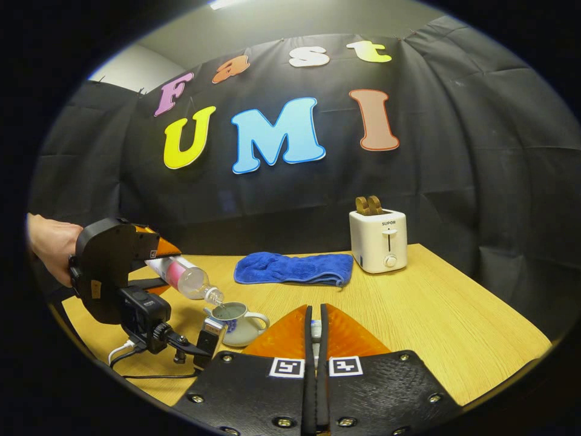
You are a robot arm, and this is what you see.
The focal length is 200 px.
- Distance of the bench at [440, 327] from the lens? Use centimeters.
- 16.7 centimeters.
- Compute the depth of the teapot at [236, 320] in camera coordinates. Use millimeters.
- 222 millimeters.
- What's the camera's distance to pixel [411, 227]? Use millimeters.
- Somewhere near 579 millimeters.
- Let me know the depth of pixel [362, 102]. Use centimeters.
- Approximately 55.9 centimeters.
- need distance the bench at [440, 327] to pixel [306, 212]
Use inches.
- Somewhere around 21.7 inches.
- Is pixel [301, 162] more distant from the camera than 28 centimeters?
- yes
